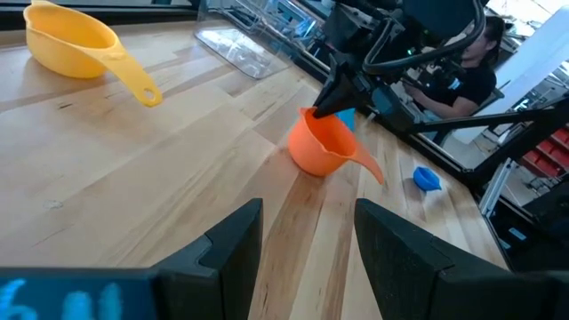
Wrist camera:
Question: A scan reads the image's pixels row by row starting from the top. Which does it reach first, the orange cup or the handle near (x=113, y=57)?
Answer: the handle

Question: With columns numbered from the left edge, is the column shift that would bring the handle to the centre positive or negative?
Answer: positive

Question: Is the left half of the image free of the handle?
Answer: no

